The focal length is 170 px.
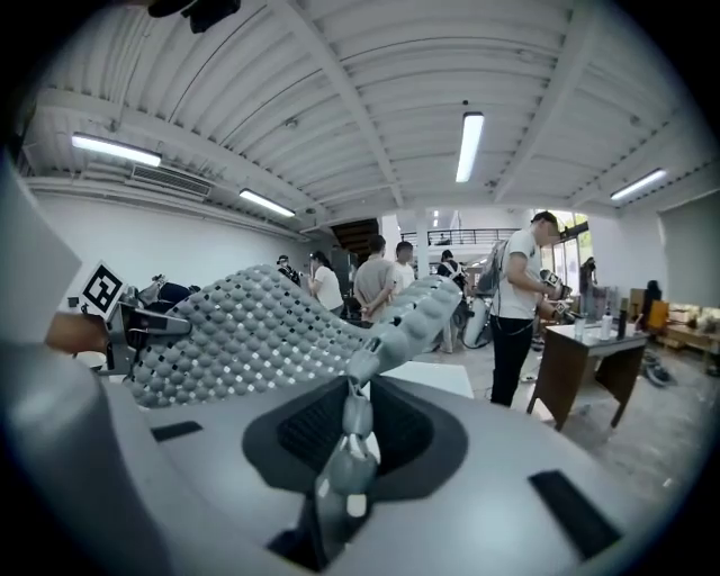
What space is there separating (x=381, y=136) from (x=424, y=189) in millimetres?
1490

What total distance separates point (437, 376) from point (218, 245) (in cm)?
404.1

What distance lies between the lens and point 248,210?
308.6 centimetres

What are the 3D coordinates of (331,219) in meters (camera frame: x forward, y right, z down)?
(3.656, -0.712, -1.579)

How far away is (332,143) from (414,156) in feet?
3.577

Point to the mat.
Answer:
(246, 326)

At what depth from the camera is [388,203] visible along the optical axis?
3174 millimetres

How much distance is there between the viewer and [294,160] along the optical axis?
1.896m

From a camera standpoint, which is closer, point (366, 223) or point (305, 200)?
point (305, 200)

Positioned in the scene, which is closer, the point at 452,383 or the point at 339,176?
the point at 452,383

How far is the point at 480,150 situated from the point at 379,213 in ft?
6.917

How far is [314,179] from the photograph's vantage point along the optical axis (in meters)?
2.410

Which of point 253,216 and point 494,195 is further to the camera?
point 253,216

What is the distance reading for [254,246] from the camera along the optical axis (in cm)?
350.9

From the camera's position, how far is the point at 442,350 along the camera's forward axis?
8.231 ft

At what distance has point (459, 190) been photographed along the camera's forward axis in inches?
104.58

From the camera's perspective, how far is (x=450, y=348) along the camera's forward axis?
242.1 cm

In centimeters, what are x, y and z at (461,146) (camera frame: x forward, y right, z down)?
(130.6, 102.6, -148.4)
